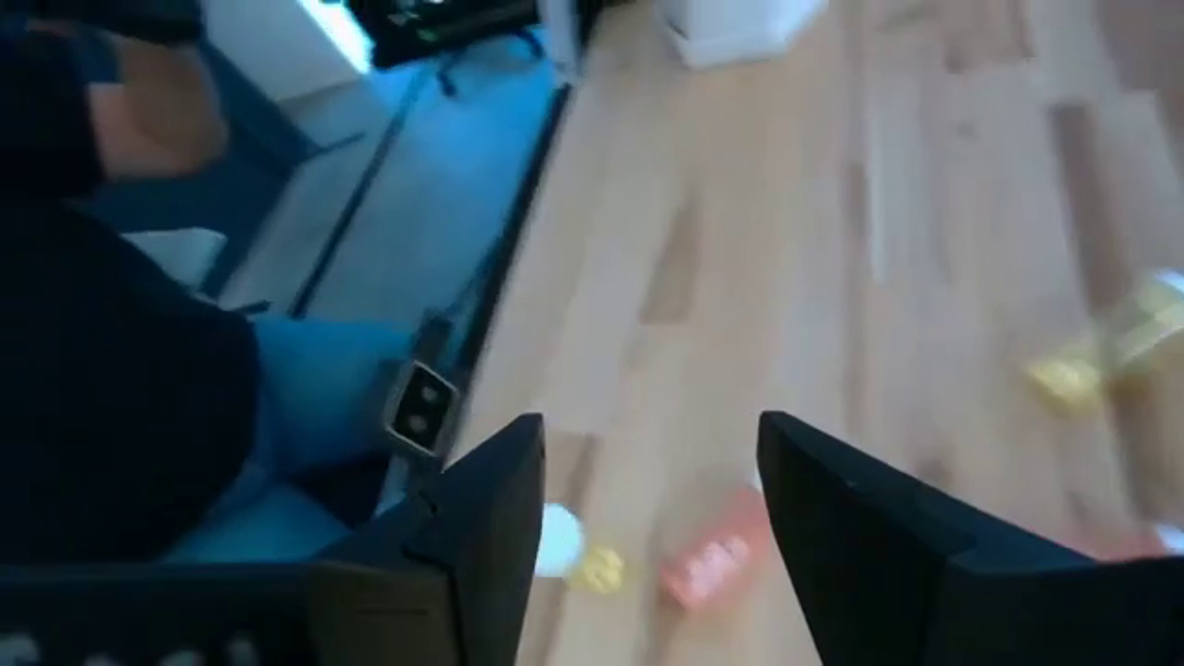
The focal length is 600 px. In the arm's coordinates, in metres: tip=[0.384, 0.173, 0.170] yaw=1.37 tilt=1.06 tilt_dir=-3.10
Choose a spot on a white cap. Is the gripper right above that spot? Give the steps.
White cap: pixel (561, 542)
Going straight down, the gripper lands at: (803, 625)
Offset right in the image ≈ -0.080 m
Offset up in the image ≈ 0.025 m
Image right, in the arm's axes = (cos(yaw), sin(yaw)) = (cos(1.37), sin(1.37)) = (0.199, 0.980)
Image up, in the arm's axes = (-sin(yaw), cos(yaw)) = (-0.980, 0.199)
Move = offset right × image right + offset up × image up = -0.080 × (0.199, 0.980) + 0.025 × (-0.980, 0.199) = (-0.040, -0.073) m
Goal = tip + move = (0.384, 0.173) + (-0.040, -0.073) = (0.344, 0.100) m
Length of the move = √((-0.040)² + (-0.073)²) = 0.083 m
Lined up (within 0.02 m)? 0.083 ≥ 0.02, so no
